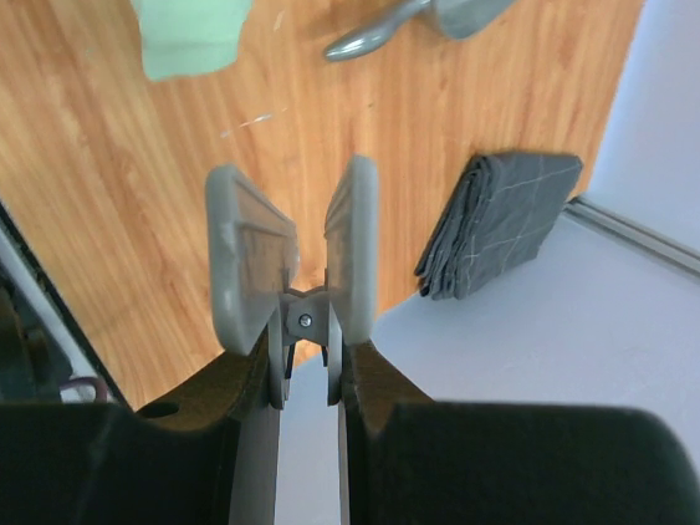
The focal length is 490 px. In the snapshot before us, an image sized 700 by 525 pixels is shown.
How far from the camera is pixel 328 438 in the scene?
0.52 meters

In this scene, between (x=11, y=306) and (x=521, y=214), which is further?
(x=521, y=214)

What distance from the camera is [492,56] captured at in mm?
477

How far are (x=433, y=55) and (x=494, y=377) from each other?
37.0 centimetres

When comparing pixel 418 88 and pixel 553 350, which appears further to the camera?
pixel 553 350

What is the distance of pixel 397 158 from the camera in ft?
1.54

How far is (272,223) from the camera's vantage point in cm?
11.9

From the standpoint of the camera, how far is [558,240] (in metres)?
0.77

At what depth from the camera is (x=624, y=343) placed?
61.6 centimetres

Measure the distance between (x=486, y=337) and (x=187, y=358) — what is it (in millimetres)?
377

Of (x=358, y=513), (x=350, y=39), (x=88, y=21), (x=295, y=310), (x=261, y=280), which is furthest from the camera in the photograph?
(x=350, y=39)

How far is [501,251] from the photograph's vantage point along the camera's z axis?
0.65 metres

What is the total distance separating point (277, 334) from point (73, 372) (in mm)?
330

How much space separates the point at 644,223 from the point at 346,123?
0.56 metres

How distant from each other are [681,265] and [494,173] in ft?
1.22

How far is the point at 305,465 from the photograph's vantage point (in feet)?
1.66

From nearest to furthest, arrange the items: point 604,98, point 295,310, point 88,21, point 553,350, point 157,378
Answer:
point 295,310 < point 88,21 < point 157,378 < point 553,350 < point 604,98

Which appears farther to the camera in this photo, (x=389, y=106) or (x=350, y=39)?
(x=389, y=106)

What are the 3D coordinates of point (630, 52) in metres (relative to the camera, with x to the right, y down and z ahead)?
(0.366, -0.273, 0.634)

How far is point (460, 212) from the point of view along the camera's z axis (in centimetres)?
55.7

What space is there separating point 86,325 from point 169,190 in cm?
12.1

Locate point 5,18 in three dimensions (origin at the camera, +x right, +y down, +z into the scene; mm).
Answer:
(-176, -125, 237)

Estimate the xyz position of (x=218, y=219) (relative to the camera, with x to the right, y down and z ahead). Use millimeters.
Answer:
(-23, -7, 82)
